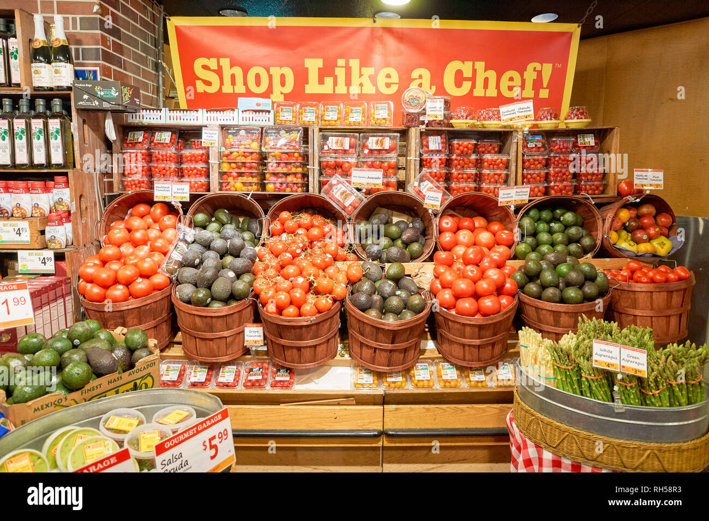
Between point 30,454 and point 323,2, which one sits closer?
point 30,454

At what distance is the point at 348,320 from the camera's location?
8.87 feet

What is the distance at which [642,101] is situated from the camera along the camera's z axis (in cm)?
530

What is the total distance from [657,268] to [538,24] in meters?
2.75

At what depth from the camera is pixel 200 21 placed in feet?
13.9

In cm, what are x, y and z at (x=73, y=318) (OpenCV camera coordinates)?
(-203, 42, 310)

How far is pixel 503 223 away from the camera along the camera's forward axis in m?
3.43

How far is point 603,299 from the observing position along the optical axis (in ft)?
9.07

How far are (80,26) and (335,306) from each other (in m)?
2.85

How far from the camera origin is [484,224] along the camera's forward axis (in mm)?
3420

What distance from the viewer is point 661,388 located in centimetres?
185

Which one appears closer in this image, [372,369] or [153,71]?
[372,369]

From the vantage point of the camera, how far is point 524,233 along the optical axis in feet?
11.0

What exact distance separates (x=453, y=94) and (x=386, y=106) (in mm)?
1306

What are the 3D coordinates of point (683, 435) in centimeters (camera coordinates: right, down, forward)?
(139, 74, 181)

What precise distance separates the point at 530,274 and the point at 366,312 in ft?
3.91

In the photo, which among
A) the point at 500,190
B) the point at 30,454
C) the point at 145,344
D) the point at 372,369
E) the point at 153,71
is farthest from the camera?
the point at 153,71

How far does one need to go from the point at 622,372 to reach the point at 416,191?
1.92 metres

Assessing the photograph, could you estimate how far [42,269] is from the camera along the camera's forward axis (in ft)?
10.0

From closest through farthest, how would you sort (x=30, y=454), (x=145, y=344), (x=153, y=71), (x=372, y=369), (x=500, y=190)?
1. (x=30, y=454)
2. (x=145, y=344)
3. (x=372, y=369)
4. (x=500, y=190)
5. (x=153, y=71)

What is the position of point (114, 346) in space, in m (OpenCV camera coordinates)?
(-1.18, 0.43, 2.12)
